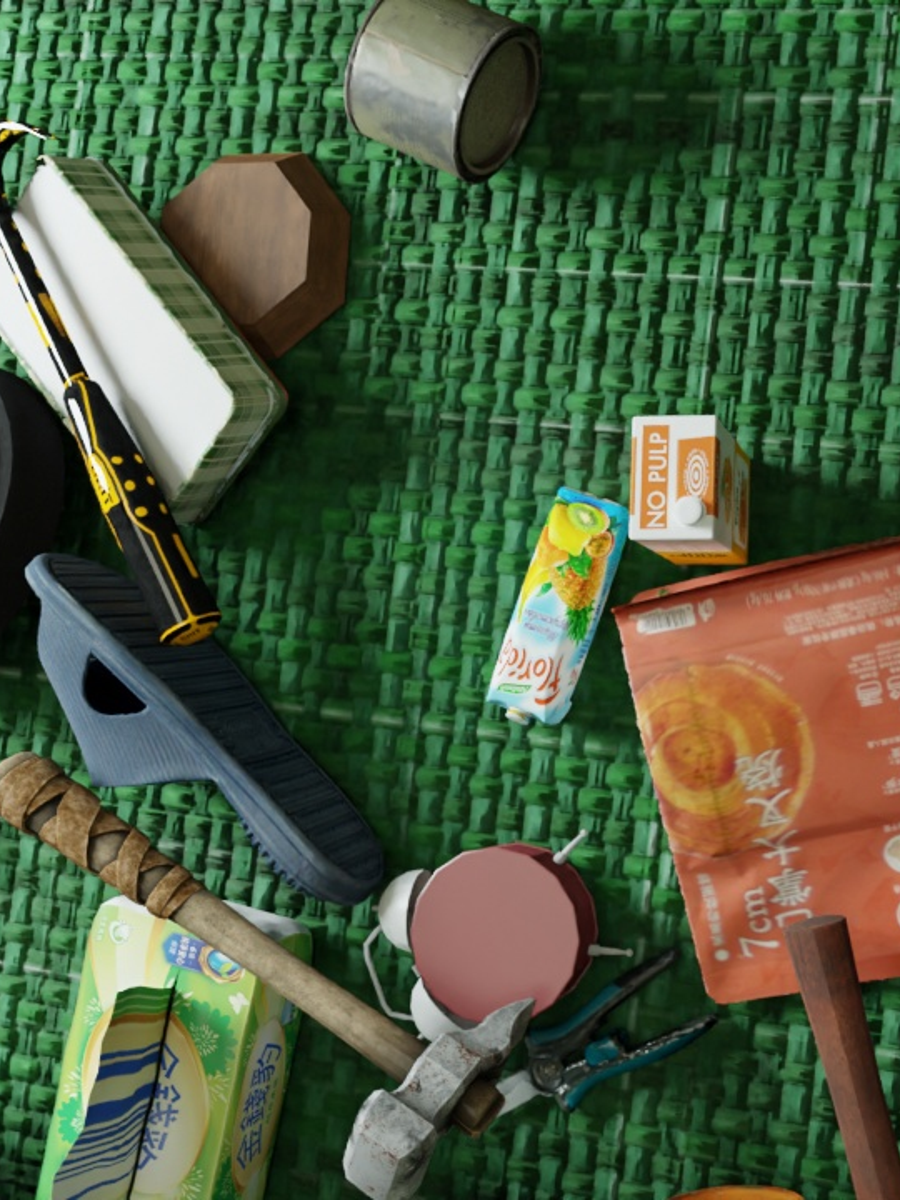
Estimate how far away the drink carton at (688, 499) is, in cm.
77.0
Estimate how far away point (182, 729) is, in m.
0.81
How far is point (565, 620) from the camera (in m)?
0.81
